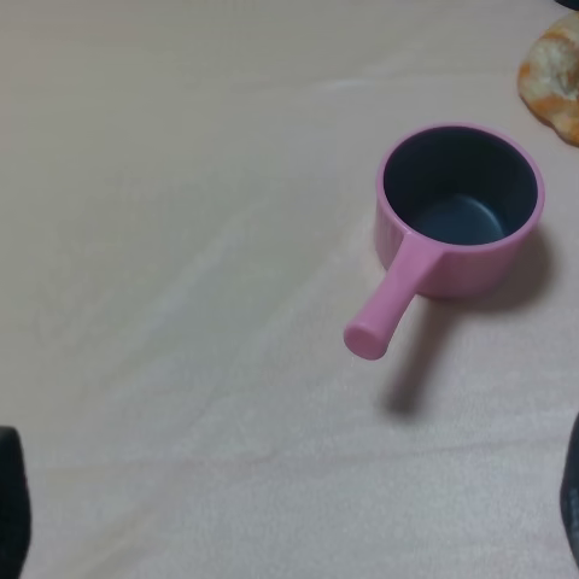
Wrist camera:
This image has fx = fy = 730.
Input: Is the small pink saucepan left or right of the gripper, and by how much?
Output: right by 11.6 cm
Input: if the hand moves 20 cm straight ahead, does it still fall short of the small pink saucepan
(Y/N)
Output: Y
